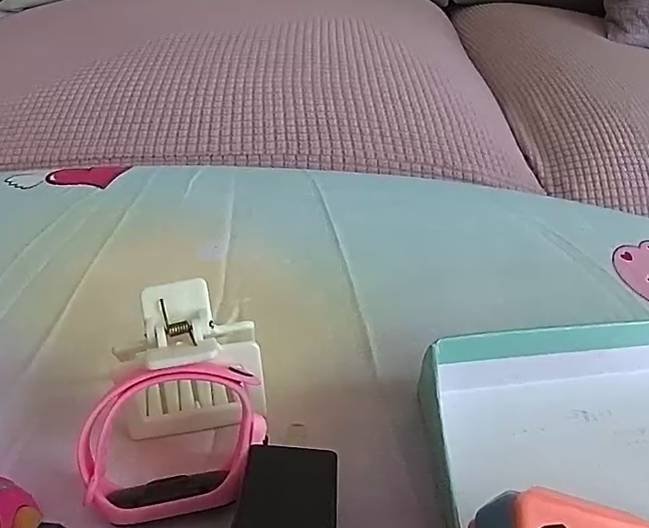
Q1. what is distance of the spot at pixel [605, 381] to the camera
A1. 206 millimetres

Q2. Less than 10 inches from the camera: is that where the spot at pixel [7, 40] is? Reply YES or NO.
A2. NO

